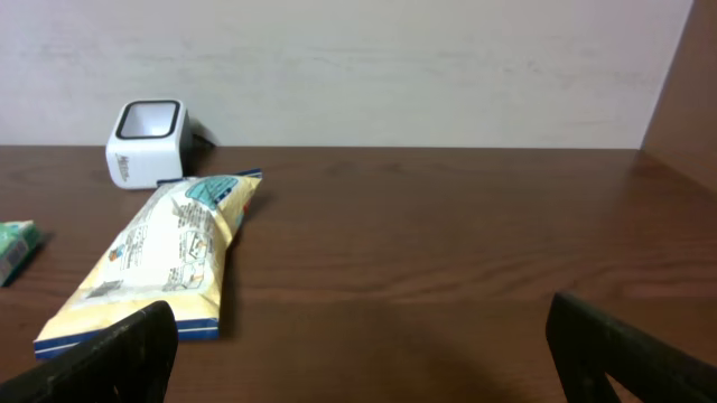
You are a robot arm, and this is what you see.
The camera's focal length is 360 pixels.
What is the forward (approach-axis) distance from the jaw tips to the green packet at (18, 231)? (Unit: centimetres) About 23 cm.
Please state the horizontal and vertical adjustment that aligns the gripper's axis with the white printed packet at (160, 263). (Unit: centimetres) Left: 16 cm / down: 10 cm.
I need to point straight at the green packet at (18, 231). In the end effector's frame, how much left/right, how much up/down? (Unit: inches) Left: 13 in / down: 4 in.
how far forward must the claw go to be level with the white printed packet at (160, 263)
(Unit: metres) About 0.18 m.
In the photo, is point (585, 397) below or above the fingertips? Below.
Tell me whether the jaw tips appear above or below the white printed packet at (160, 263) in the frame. Below.
